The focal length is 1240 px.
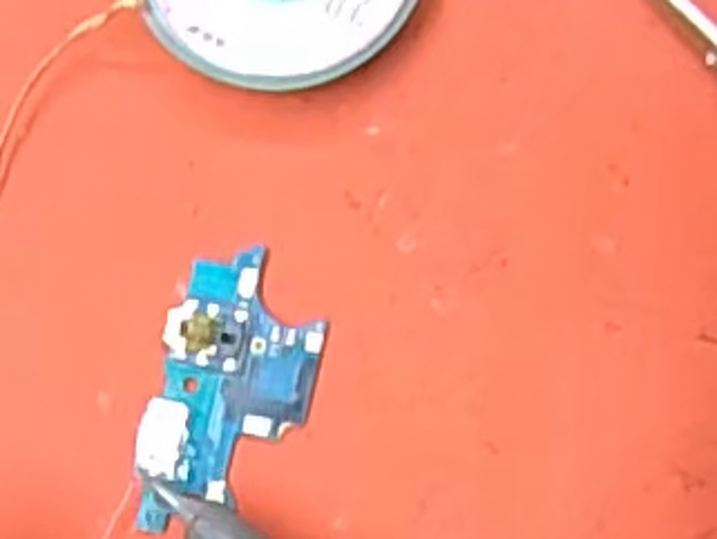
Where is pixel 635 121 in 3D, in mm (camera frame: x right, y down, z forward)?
(43, -23, 204)

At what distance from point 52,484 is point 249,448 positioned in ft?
0.105

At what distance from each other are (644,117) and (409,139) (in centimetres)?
3.6

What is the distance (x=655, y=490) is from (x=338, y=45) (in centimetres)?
8.3

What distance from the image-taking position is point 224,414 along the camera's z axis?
193 mm

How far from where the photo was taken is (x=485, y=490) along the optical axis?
19.3 centimetres

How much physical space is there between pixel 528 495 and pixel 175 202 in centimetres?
7.2

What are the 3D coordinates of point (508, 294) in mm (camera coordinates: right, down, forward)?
(23, 4, 199)

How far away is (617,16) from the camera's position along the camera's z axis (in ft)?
0.675

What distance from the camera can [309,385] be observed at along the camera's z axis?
0.195 m

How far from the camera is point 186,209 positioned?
0.199 metres

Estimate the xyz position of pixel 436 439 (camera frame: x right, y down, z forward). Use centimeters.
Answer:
(1.2, 2.7, 19.4)

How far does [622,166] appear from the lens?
0.202 m

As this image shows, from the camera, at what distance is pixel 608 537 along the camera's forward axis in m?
0.191

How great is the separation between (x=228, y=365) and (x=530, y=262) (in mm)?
50

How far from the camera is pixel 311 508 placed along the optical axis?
0.630ft

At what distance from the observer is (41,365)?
19.5 centimetres

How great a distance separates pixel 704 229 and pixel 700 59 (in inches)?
1.04
